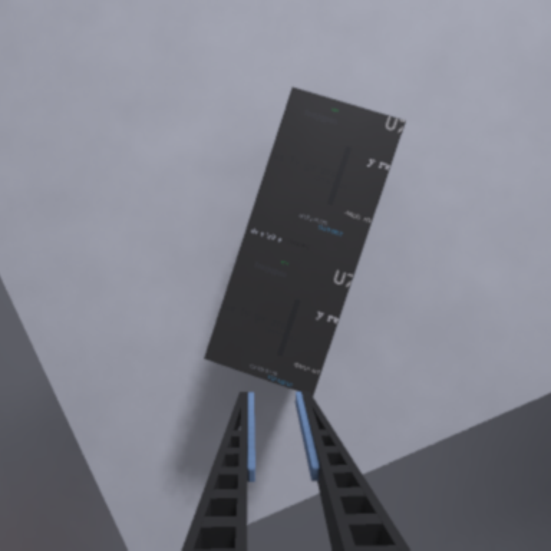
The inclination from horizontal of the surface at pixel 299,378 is 0 deg.
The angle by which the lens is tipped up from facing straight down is 1 deg.
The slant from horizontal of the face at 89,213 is 0 deg.
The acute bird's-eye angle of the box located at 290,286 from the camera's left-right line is 72 deg.
